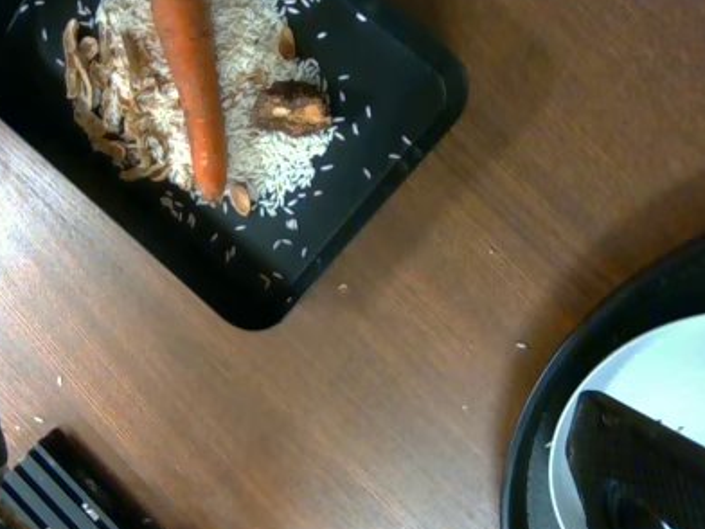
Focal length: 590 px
**What's the left-right and up-down distance between where the gripper is pointing and the carrot at (178, 8)?**
6.2 cm to the left and 3.6 cm up to line up with the carrot at (178, 8).

**Would you say the shallow black tray at (15, 2) is less than 20 cm from the gripper's fingertips?**
no

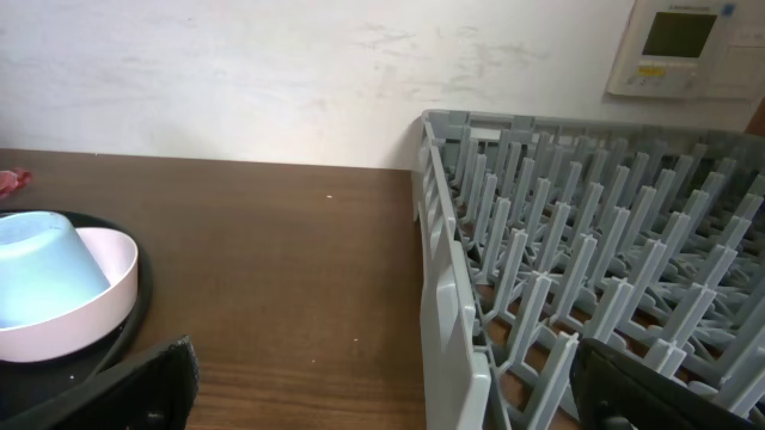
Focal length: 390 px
**Would you say the cup at (51, 275) is less than 60 cm from the gripper's fingertips?**
yes

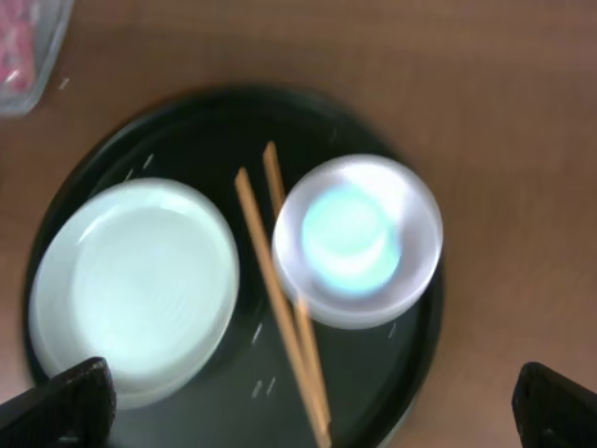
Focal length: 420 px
**Would you say the shallow black tray at (232, 417) is less than 40 cm from the gripper's fingertips?**
yes

